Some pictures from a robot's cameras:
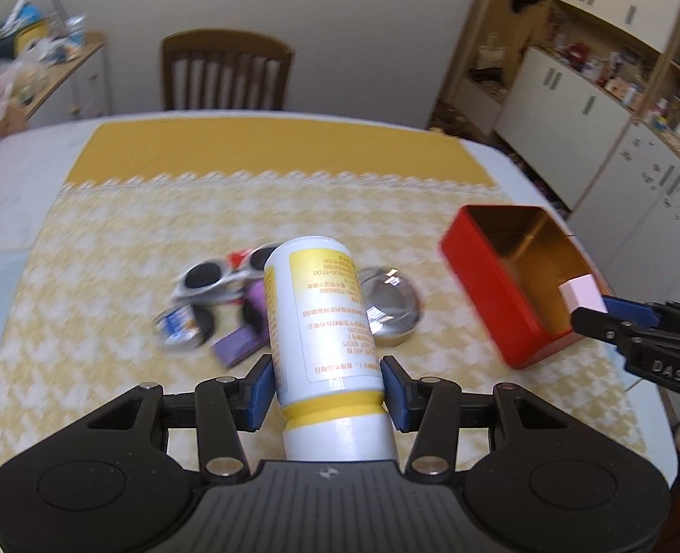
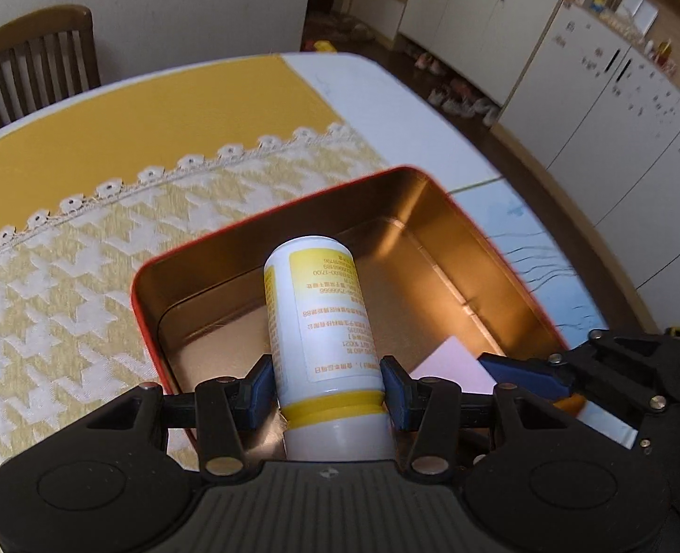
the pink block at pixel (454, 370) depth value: 166 mm
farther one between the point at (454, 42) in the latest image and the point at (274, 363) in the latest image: The point at (454, 42) in the latest image
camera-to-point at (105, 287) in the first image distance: 272 mm
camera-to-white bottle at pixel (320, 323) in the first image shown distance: 128 mm
